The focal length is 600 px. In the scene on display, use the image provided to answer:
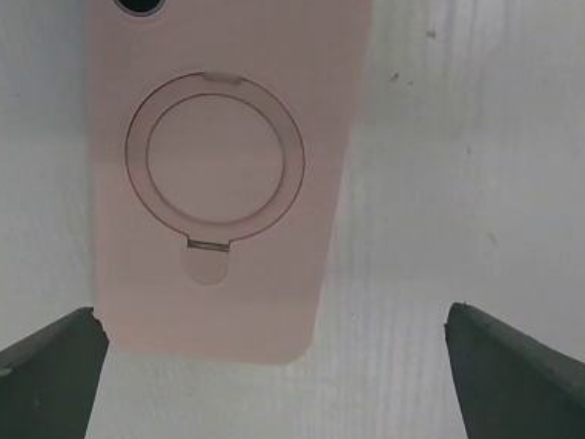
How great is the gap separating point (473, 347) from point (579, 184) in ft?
0.34

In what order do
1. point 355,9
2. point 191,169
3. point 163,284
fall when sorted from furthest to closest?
point 163,284 > point 191,169 > point 355,9

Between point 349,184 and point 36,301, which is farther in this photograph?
point 36,301

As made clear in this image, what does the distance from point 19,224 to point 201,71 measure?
0.09 metres

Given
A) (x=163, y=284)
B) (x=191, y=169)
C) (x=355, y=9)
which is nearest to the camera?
(x=355, y=9)

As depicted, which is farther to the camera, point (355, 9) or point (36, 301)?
point (36, 301)

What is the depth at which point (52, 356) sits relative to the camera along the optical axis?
0.11 m

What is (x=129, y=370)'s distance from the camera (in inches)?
9.54

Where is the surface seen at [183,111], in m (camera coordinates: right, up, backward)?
(-0.035, 0.035, -0.195)

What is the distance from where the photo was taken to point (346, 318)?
230 mm

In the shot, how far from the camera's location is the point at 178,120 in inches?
7.73

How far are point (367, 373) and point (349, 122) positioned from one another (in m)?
0.11

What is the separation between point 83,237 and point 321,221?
86 millimetres

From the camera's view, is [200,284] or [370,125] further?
[200,284]

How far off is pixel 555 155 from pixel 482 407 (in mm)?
109

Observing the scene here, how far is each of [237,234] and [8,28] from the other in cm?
9.8

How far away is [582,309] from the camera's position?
0.748 feet

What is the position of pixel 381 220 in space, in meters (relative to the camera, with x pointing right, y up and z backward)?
(0.031, 0.000, -0.212)

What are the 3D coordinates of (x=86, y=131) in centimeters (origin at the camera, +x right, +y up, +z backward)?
(-6.8, 2.9, -19.8)

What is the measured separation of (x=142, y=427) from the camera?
256mm

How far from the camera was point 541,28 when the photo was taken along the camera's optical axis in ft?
0.60

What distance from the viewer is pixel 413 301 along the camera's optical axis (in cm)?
22.7

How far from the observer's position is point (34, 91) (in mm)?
192
